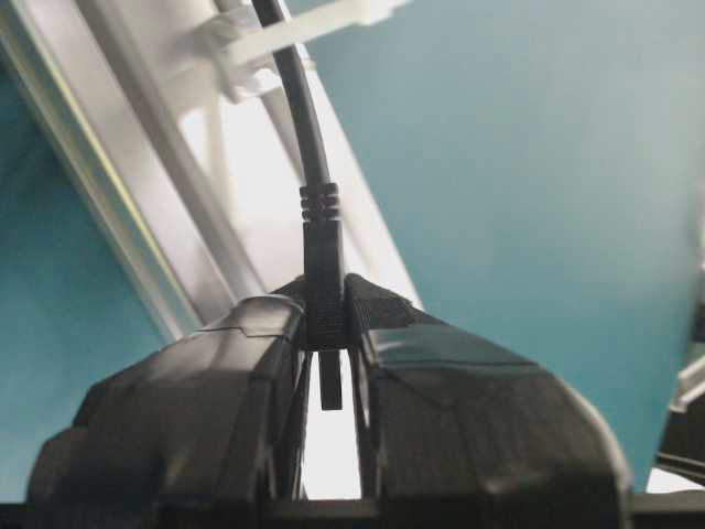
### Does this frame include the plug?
yes

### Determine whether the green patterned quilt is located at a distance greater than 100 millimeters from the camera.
I can't see the green patterned quilt here.

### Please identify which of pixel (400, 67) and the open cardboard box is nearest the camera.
I can't see the open cardboard box here.

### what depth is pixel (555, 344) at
273 millimeters

